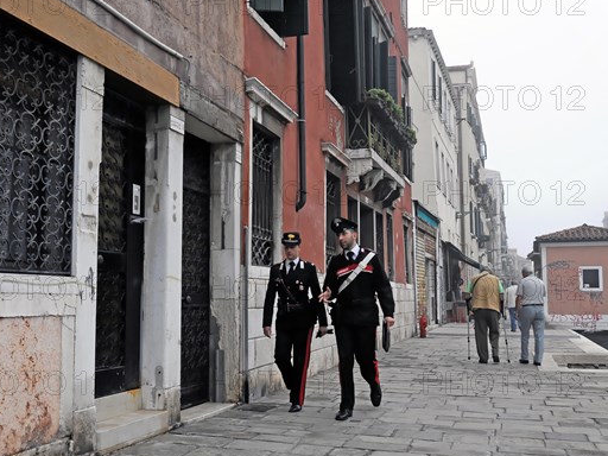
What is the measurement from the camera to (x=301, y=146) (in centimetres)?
907

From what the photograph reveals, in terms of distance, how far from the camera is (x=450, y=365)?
11.3 meters

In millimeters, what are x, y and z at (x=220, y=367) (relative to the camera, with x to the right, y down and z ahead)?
(-855, 1425, 7041)

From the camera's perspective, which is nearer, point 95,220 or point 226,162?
point 95,220

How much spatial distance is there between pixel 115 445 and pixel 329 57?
8.27 meters

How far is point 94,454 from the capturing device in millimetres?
4680

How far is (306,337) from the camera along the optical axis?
6.79m

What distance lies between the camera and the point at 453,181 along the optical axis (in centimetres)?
3236

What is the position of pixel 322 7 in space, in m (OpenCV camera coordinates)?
(0.30, -3.53, 11.04)

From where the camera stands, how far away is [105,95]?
5.52 metres

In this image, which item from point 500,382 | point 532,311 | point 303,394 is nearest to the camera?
point 303,394

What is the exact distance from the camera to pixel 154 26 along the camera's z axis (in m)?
5.72

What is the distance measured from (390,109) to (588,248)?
756 inches

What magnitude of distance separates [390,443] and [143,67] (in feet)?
11.7

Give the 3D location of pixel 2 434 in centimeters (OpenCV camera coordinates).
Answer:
(-172, 118, 394)

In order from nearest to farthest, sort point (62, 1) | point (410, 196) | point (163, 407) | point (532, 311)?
point (62, 1) < point (163, 407) < point (532, 311) < point (410, 196)

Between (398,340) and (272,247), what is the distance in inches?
334

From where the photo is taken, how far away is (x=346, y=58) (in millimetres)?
11946

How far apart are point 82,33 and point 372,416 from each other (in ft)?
13.8

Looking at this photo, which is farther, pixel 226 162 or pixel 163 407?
pixel 226 162

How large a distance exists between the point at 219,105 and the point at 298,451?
11.6 feet

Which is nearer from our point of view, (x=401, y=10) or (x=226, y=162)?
(x=226, y=162)

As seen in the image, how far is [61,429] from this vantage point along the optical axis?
4417 mm
